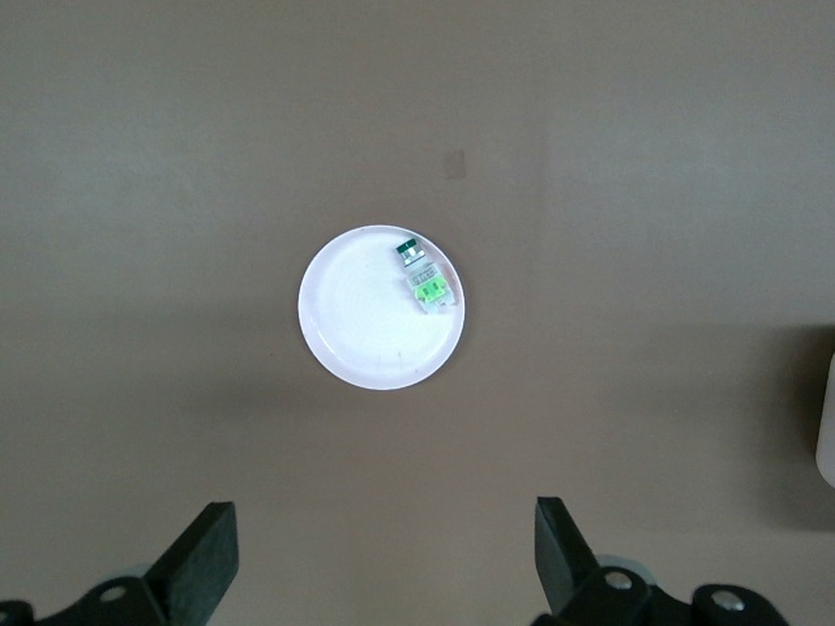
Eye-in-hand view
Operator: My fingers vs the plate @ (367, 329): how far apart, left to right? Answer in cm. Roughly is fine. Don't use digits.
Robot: five centimetres to the left
